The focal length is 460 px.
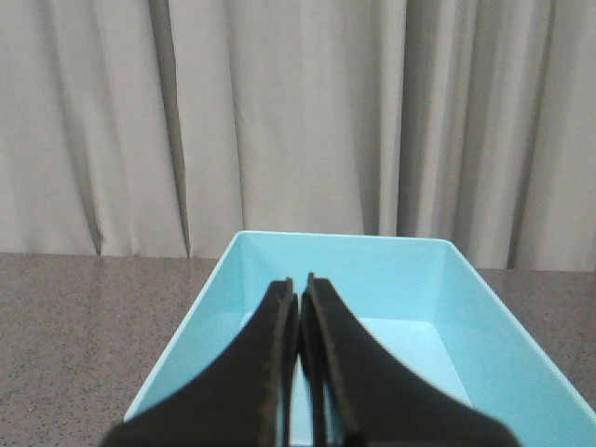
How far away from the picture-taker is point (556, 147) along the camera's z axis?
2.162 ft

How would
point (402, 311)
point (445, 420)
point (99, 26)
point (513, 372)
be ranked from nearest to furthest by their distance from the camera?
point (445, 420) → point (513, 372) → point (402, 311) → point (99, 26)

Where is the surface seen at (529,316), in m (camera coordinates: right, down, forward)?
(0.281, 0.138, 0.560)

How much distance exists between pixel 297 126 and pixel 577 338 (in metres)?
0.429

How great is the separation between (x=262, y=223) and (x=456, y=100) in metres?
0.335

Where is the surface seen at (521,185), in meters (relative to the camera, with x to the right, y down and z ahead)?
(0.334, -0.026, 0.691)

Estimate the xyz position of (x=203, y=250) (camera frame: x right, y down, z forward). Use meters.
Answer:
(-0.147, 0.074, 0.704)

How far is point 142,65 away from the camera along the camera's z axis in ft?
2.013

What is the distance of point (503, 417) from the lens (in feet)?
1.079

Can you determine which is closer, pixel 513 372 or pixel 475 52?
pixel 513 372

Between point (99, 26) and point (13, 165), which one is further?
point (13, 165)

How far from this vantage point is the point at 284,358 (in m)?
0.087

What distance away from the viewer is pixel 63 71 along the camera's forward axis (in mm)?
639

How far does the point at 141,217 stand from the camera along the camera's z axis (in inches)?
27.20

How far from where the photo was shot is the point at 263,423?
0.193 feet

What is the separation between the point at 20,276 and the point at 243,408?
0.688 metres

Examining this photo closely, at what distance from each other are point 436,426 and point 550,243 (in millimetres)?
744

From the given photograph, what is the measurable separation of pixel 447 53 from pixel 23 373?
24.00 inches

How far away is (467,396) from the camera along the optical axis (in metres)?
0.399

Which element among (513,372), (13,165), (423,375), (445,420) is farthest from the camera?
(13,165)

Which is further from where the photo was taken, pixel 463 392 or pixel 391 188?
pixel 391 188

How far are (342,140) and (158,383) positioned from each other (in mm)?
450

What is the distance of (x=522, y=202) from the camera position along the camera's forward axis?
0.706 meters
